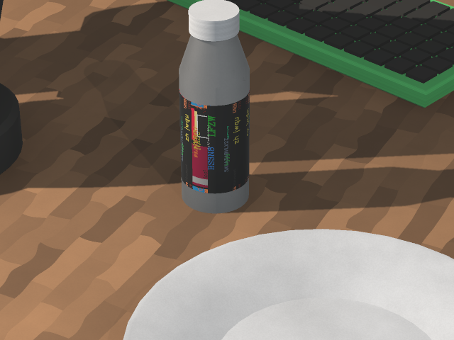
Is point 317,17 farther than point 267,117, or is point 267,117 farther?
point 317,17

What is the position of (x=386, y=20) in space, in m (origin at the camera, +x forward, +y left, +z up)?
(1.050, -0.123, 0.115)

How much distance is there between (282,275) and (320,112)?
0.690ft

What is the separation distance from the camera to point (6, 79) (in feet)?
3.304

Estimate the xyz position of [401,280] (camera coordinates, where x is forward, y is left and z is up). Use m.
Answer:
(0.778, -0.099, -0.063)

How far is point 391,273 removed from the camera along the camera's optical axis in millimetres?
783

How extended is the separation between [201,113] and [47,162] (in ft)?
0.457

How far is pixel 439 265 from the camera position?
78.0cm

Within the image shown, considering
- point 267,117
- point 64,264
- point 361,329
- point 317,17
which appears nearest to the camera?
point 361,329

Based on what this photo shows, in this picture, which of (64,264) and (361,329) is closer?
(361,329)

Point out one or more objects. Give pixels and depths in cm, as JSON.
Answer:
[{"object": "bottle", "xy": [214, 110], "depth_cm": 81.8}]

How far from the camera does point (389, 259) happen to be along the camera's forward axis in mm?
789

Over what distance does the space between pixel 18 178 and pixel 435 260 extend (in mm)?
281

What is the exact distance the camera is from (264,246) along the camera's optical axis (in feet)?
2.615

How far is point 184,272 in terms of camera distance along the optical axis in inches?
30.46

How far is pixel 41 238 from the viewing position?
0.835 m

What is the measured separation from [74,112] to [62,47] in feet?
0.336

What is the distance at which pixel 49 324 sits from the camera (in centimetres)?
76.4
